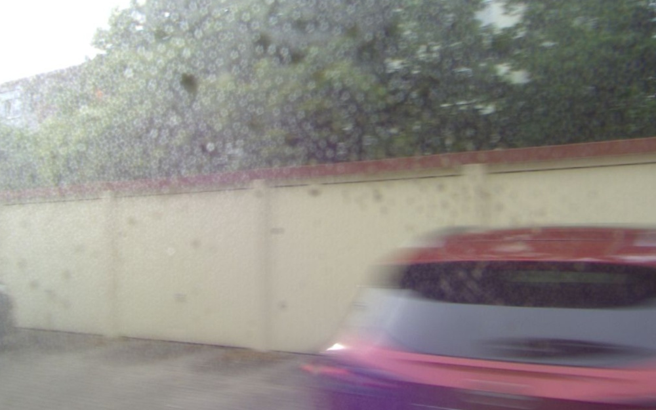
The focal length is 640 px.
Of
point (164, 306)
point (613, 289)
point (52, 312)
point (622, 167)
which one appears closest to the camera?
point (613, 289)

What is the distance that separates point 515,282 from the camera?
252 centimetres

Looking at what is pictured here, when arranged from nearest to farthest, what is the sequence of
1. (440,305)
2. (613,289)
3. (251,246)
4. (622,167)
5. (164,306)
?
(613,289) < (440,305) < (622,167) < (251,246) < (164,306)

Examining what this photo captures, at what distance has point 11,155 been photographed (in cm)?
1926

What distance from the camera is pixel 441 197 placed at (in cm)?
771

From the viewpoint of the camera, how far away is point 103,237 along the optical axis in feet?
33.2

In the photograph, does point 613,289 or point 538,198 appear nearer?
point 613,289

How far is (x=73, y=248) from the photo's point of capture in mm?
10394

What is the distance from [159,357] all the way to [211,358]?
27.5 inches

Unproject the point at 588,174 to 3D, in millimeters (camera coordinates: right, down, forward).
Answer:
(2673, -299, 7048)

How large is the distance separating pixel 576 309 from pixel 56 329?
10012 millimetres

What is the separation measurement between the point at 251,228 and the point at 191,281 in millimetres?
1282

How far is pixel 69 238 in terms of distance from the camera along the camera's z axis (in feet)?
34.3

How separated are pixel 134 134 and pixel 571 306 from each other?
39.8 feet

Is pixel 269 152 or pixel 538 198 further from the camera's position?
pixel 269 152

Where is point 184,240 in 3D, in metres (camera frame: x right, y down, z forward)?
(-2.14, 0.50, 9.37)

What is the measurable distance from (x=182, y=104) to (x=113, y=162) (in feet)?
6.58

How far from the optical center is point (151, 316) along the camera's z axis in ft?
31.4

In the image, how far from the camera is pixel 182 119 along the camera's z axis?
13448mm

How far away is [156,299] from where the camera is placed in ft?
31.4

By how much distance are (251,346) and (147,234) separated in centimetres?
244

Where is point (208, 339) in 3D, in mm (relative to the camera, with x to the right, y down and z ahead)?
(-1733, 1857, 9050)

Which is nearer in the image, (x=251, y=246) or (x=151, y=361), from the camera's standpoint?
(x=151, y=361)
